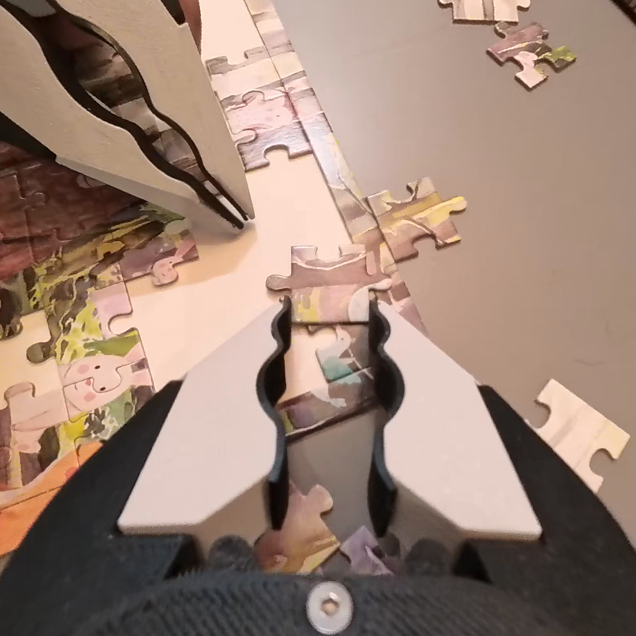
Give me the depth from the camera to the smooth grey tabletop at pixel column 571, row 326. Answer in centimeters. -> 15.5 cm
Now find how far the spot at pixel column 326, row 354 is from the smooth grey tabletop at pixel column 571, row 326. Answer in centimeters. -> 10.1 cm
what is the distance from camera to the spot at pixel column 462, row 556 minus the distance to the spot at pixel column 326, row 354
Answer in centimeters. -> -9.1 cm
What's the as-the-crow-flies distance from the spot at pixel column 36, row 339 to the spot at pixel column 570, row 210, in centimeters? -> 23.1 cm
